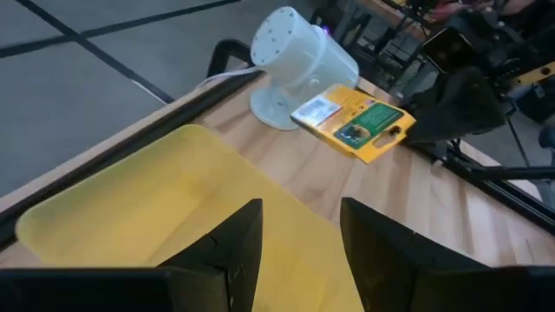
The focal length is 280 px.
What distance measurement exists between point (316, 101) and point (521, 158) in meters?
3.810

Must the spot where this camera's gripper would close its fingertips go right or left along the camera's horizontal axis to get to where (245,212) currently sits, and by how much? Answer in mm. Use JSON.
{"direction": "left", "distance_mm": 21}

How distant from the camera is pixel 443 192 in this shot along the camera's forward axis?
1.824ft

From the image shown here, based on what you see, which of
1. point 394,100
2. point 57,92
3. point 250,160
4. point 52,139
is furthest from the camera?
point 57,92

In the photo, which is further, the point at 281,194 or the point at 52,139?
the point at 52,139

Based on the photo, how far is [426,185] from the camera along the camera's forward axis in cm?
54.9

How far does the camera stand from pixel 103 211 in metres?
0.284

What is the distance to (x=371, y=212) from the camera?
0.090 metres

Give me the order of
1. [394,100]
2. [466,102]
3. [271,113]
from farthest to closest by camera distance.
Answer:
[394,100] > [271,113] > [466,102]

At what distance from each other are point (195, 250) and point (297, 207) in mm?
256

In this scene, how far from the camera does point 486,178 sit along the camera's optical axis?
1.979 ft

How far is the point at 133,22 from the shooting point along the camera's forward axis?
2.201 m

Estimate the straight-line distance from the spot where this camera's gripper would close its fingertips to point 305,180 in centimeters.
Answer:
32.6

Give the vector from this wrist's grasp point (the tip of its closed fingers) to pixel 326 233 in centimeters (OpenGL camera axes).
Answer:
(4.4, -6.6, -21.2)

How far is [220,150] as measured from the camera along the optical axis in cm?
33.1

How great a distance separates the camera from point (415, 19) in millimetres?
1608

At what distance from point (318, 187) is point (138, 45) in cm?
210.3

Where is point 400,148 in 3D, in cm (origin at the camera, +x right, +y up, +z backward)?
(26.2, 2.3, -60.7)

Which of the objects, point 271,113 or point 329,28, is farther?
point 329,28

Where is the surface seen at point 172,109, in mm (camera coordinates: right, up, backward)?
(-161, 74, -421)

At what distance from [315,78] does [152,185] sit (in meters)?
0.263

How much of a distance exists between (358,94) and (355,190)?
200 mm

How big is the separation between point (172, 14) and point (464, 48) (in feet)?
9.161

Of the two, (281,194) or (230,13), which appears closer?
(281,194)

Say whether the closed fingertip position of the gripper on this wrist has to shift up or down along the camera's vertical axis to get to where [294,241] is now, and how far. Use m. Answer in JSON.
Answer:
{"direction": "down", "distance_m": 0.082}

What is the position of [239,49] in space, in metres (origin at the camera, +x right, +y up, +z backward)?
(-0.078, 0.215, -0.551)

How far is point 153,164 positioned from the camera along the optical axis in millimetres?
322
